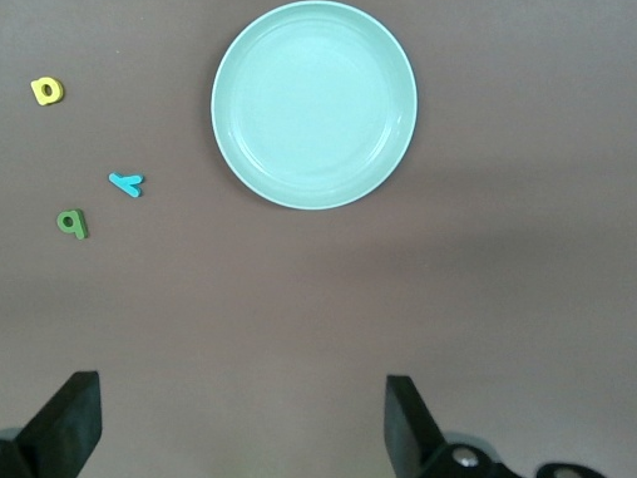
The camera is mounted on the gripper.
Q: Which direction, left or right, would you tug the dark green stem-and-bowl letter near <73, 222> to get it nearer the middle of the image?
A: right
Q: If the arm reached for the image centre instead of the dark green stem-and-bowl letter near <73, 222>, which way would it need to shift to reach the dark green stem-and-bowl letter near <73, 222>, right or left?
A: left
